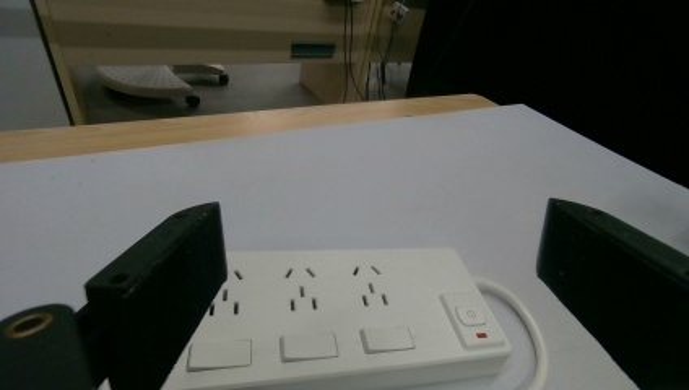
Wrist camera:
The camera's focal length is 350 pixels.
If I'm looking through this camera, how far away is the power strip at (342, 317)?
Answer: 20.2 cm
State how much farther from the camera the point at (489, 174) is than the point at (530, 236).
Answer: 8.4 cm
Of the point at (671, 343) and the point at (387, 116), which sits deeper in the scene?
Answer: the point at (387, 116)
